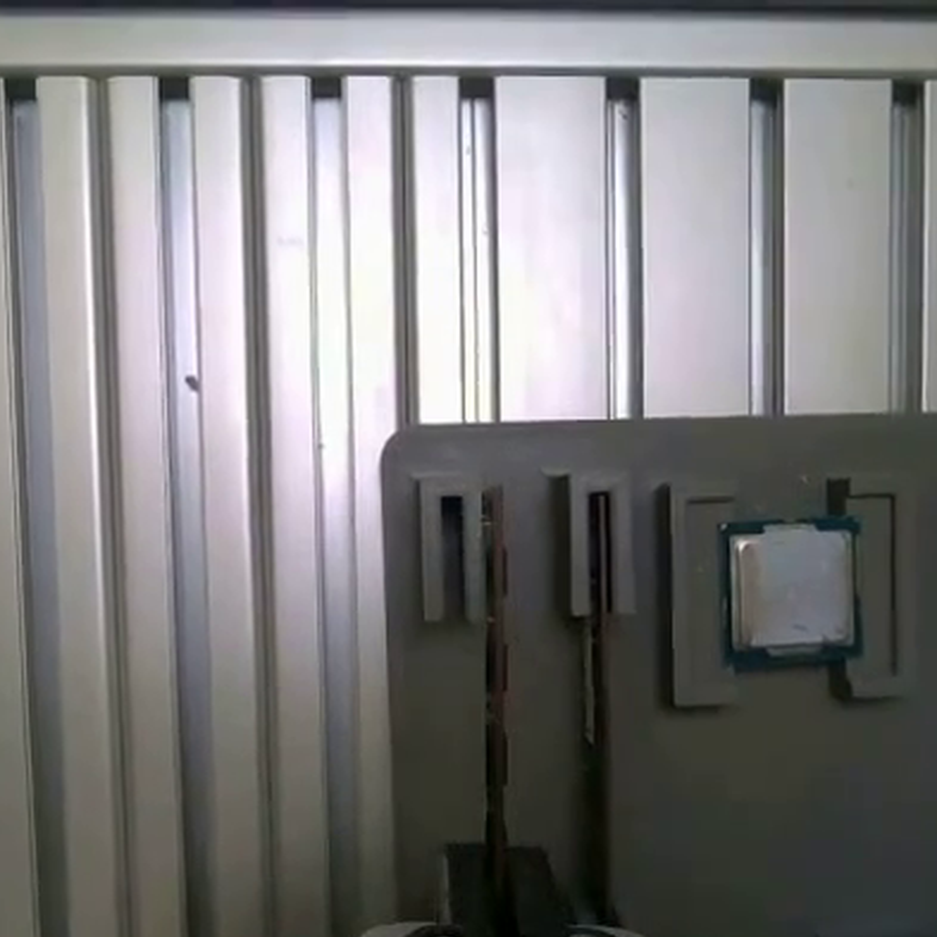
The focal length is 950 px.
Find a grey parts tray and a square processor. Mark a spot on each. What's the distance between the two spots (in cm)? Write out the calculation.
Grey parts tray: pixel (787, 799), depth ≈ 25.5 cm
Square processor: pixel (792, 571), depth ≈ 23.9 cm
Offset in the image plane ≈ 6.2 cm
Depth offset = 25.5 − 23.9 = 1.6 cm
Total distance = √(offset in the image plane² + depth offset²) = √(6.2² + 1.6²) = 6.4 cm
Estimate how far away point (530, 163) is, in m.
0.249
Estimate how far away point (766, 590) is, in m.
0.239
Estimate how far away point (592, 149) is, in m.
0.250
